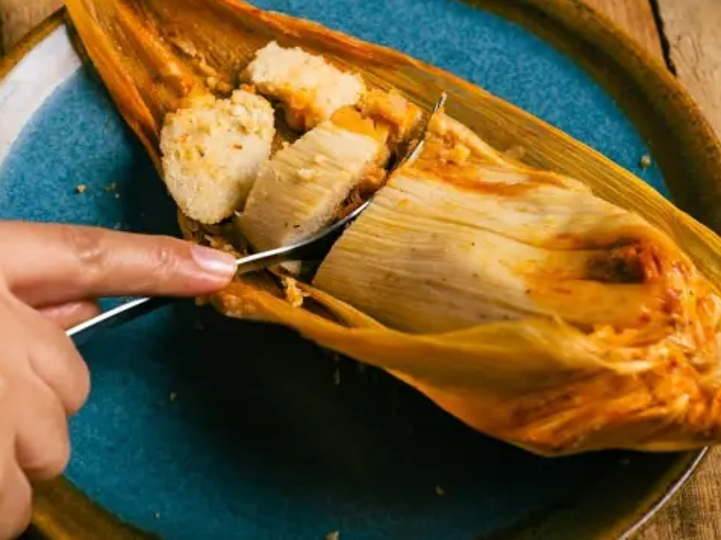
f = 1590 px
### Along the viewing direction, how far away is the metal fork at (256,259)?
48.4 cm.

